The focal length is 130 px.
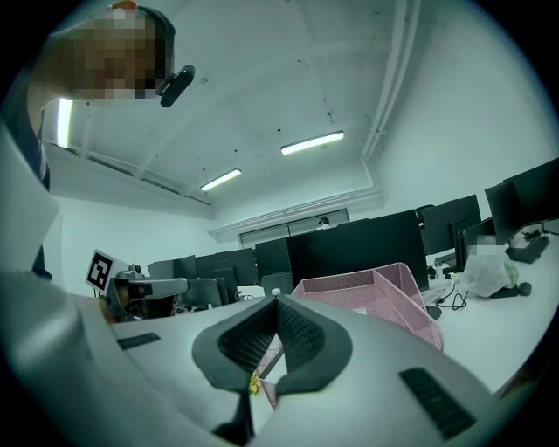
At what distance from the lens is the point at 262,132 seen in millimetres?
2300

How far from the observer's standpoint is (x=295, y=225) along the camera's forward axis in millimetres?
3853

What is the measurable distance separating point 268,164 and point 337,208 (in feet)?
7.166

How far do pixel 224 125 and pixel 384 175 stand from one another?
3.652 meters

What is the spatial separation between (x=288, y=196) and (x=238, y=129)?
6.800 ft

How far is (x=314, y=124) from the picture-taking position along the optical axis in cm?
223.8

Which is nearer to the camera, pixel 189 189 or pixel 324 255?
pixel 324 255

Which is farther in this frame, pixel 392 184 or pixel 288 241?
pixel 392 184

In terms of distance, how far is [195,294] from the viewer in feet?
3.039

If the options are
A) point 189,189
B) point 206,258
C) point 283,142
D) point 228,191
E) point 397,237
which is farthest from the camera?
point 228,191

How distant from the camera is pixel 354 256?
1.400 feet

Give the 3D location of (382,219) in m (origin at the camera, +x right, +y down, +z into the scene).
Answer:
(0.374, -0.026, 0.408)

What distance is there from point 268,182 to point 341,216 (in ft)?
7.597

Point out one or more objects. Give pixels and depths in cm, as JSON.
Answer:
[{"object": "organizer", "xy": [376, 293], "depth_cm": 28.2}]

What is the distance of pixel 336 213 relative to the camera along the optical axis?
346.1cm

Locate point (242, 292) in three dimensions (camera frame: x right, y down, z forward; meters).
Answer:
(-0.384, 0.678, 1.256)

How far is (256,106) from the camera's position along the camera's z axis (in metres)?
1.717

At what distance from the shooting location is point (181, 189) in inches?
132.32
